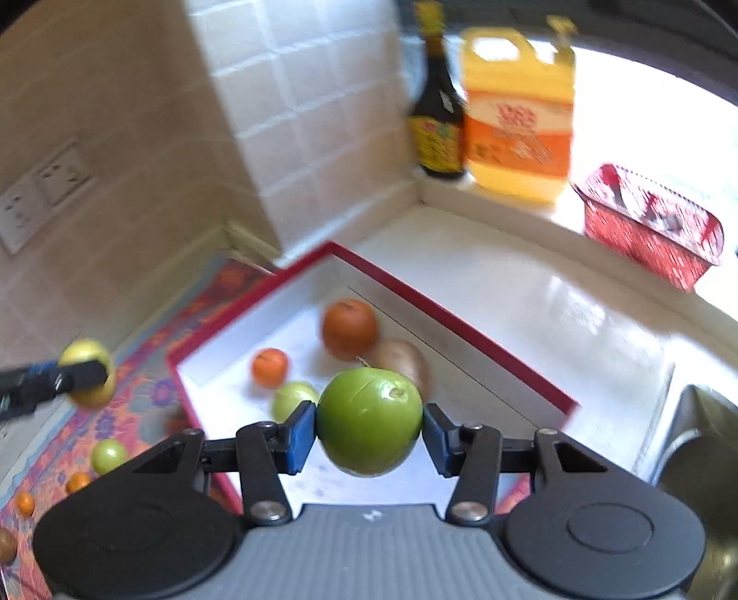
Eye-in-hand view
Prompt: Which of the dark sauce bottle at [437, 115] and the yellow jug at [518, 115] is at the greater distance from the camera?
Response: the dark sauce bottle

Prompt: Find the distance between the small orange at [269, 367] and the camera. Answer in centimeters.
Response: about 32.3 centimeters

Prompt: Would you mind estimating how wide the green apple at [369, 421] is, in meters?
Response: about 0.040 meters

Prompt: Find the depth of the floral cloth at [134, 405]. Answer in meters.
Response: about 0.364 meters

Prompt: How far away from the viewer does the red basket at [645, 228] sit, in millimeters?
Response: about 258 millimeters

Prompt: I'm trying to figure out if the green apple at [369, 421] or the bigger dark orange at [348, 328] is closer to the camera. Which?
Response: the green apple

